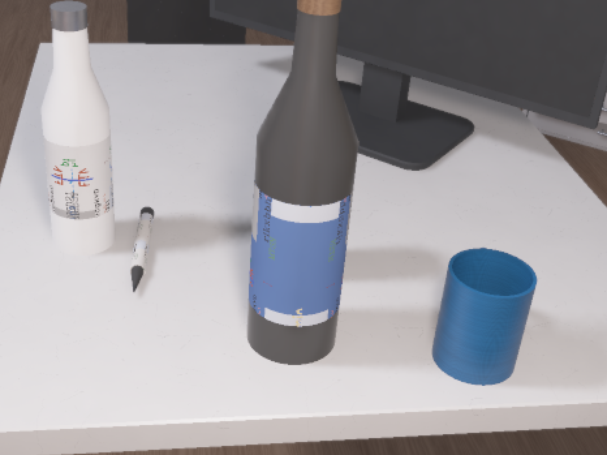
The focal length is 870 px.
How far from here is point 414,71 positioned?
1.058 metres

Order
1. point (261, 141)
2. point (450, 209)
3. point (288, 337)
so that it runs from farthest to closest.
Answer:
point (450, 209)
point (288, 337)
point (261, 141)

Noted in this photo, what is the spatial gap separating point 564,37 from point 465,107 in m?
0.267

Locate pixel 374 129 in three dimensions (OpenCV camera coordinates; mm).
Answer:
(88, -122, 1092)

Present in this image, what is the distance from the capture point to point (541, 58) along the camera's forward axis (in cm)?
96.4

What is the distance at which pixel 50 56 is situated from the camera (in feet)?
4.104

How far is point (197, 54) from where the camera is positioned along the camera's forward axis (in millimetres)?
1301

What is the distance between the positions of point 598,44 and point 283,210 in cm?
46.5

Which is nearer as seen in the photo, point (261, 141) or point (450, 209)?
point (261, 141)

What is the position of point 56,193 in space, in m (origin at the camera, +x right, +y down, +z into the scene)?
(-0.226, -0.031, 0.796)

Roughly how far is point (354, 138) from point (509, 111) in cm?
61.5

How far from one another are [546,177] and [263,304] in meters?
0.481

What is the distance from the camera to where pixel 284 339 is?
701 millimetres

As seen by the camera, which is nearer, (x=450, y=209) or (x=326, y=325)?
(x=326, y=325)

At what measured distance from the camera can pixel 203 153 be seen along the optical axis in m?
1.026

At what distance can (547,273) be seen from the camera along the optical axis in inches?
33.87

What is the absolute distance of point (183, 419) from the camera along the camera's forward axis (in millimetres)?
651

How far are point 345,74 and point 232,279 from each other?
54.8 cm

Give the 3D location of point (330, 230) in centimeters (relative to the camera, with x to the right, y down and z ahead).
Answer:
(2.0, 0.2, 65.4)

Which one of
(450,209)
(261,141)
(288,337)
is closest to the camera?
(261,141)

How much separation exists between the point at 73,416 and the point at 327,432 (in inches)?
7.61

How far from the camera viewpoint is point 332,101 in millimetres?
617
